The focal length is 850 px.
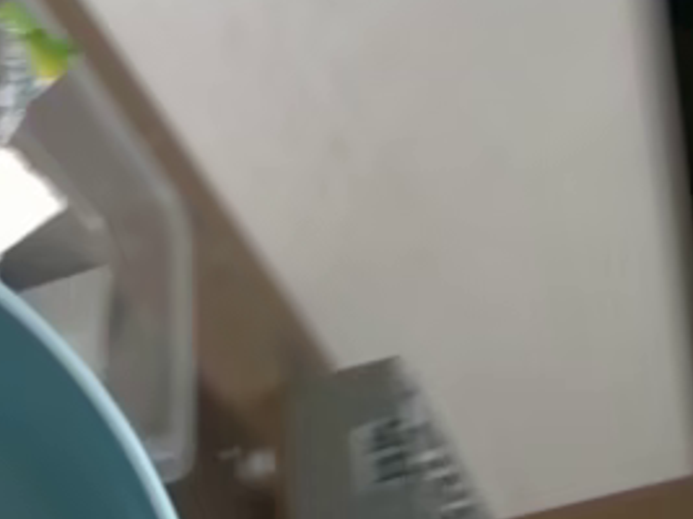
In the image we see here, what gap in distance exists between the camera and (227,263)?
697mm

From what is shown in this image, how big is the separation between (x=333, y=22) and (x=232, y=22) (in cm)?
7.4

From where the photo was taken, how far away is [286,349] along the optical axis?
2.557 feet

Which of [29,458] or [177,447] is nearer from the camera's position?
[29,458]

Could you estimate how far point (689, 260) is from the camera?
36.23 inches

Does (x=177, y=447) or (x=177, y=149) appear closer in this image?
(x=177, y=447)

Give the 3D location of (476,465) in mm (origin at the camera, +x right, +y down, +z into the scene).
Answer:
(168, 277, 1151)

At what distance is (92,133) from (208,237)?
1.231 ft

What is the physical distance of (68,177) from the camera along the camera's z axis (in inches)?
12.20

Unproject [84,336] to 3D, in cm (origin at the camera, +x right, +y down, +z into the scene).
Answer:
(-9.7, 2.8, 30.1)

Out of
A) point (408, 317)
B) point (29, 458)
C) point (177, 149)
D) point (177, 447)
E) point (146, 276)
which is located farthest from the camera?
point (408, 317)

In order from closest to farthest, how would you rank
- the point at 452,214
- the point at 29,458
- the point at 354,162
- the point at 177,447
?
the point at 29,458, the point at 177,447, the point at 354,162, the point at 452,214

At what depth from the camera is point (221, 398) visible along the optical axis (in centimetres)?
57.4

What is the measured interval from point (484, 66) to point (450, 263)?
220 mm

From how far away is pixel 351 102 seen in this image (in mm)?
694

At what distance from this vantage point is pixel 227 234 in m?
0.72

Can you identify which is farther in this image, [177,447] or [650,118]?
[650,118]

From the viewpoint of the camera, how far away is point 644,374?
1.06 m

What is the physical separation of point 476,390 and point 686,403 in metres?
0.29

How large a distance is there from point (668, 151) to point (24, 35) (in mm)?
670

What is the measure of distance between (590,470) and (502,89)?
0.69m

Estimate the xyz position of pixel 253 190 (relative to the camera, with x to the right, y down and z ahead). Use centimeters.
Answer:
(-8.4, -5.9, 74.0)

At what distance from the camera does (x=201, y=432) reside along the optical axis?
513 mm
